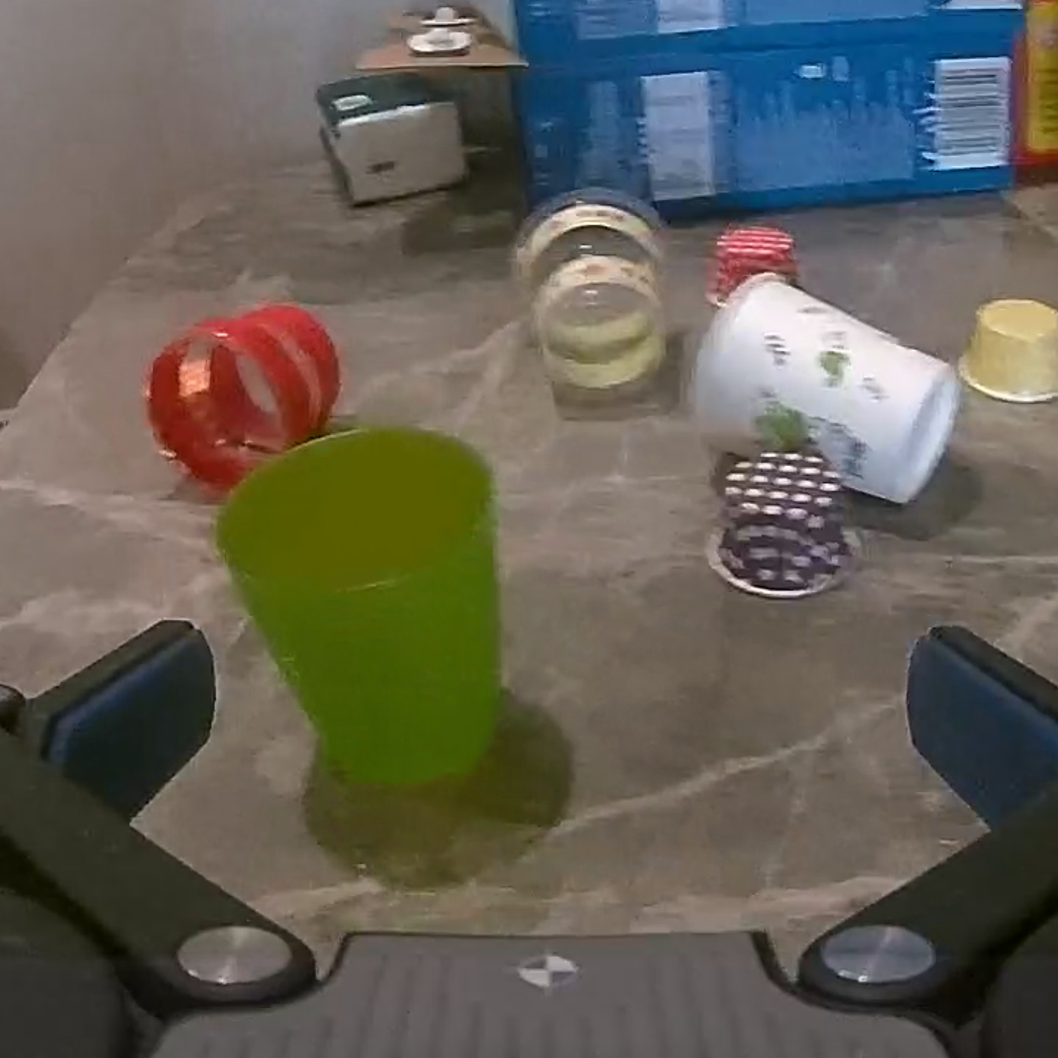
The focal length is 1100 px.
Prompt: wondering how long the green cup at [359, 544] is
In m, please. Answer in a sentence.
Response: Tip to tip, the green cup at [359, 544] measures about 0.102 metres.

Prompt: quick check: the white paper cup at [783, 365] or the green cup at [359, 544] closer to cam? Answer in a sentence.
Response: Between the white paper cup at [783, 365] and the green cup at [359, 544], the one that comes first in depth is the green cup.

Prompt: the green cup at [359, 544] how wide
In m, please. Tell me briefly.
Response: The green cup at [359, 544] has a width of 0.064 metres.

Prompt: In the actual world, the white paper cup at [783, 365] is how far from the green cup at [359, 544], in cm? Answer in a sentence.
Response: As the crow flies, the white paper cup at [783, 365] to the green cup at [359, 544] is 16.6 centimetres.

